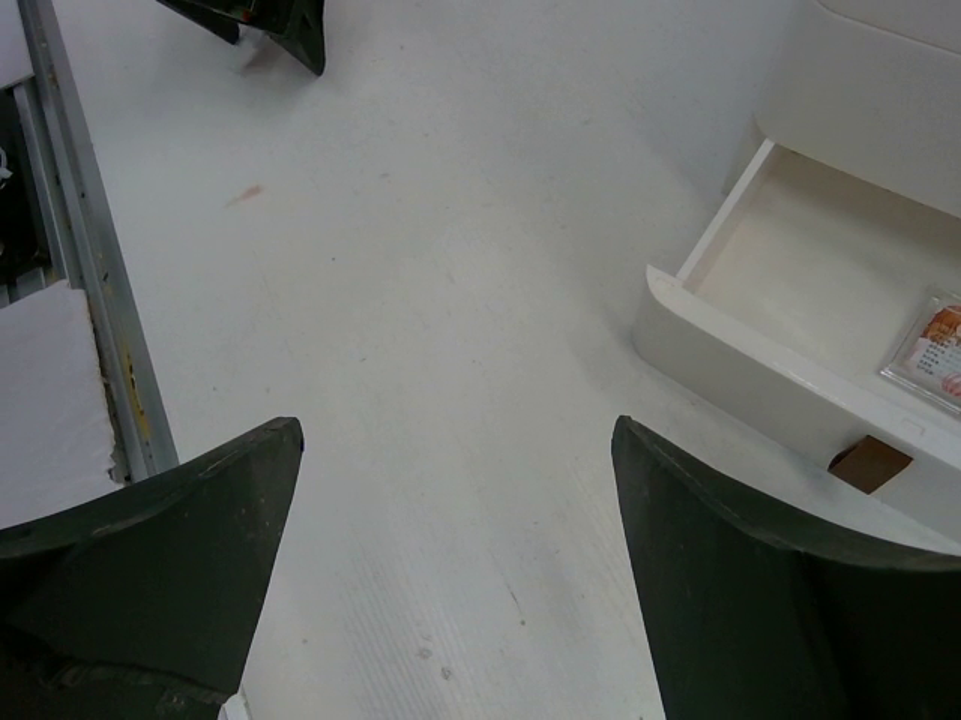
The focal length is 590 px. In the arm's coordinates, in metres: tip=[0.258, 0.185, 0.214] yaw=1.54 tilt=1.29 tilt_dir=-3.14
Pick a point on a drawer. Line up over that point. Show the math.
Drawer: pixel (796, 299)
Spot straight below the gripper: (511, 534)
Offset right in the image ≈ 0.175 m
Offset up in the image ≈ 0.135 m
Image right, in the arm's axes = (cos(yaw), sin(yaw)) = (cos(1.54), sin(1.54)) = (0.031, 1.000)
Image up, in the arm's axes = (-sin(yaw), cos(yaw)) = (-1.000, 0.031)
Move = offset right · image right + offset up · image up = 0.175 · (0.031, 1.000) + 0.135 · (-1.000, 0.031) = (-0.130, 0.179) m
Target = tip + move = (0.258, 0.185) + (-0.130, 0.179) = (0.128, 0.364) m
Length of the move = √((-0.130)² + 0.179²) = 0.221 m
Already lined up (within 0.02 m)? 0.221 ≥ 0.02, so no
